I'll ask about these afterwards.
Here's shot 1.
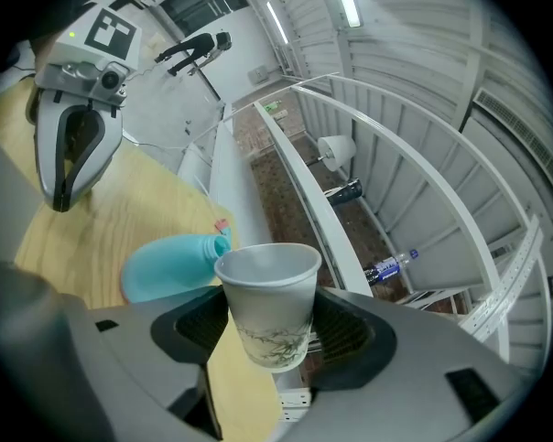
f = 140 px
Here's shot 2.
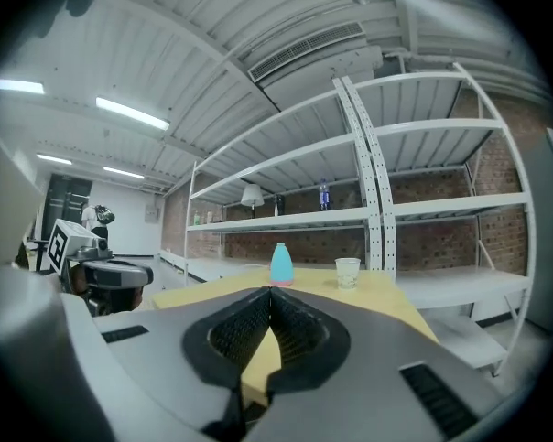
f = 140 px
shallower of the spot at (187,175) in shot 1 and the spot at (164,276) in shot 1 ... spot at (164,276) in shot 1
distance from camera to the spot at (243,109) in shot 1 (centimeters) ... 115.7
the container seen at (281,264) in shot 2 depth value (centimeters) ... 44.2
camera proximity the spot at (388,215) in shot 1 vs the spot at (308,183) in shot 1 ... spot at (308,183) in shot 1
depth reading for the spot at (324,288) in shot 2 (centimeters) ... 39.6
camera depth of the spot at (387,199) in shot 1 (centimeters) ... 67.2
